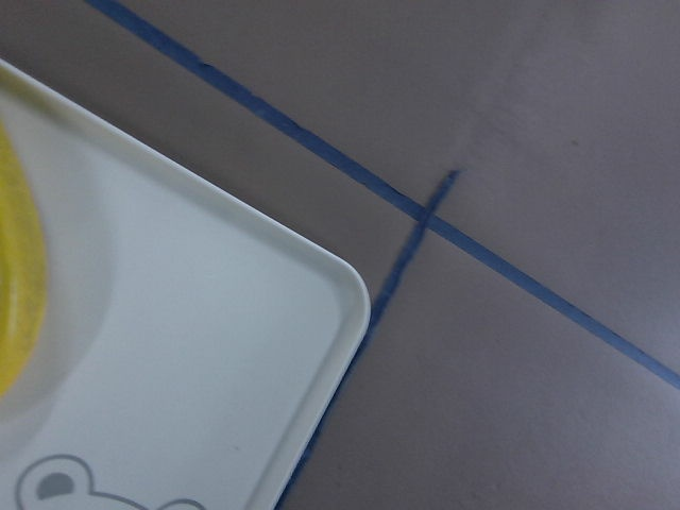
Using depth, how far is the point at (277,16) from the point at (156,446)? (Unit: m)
around 0.245 metres

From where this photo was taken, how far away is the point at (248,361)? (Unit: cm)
around 27.4 centimetres

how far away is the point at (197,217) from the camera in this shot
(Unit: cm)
around 26.5 centimetres

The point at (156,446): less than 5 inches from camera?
no

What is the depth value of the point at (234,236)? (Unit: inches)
around 10.7 inches

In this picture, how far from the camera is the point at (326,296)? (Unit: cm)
around 28.7 centimetres

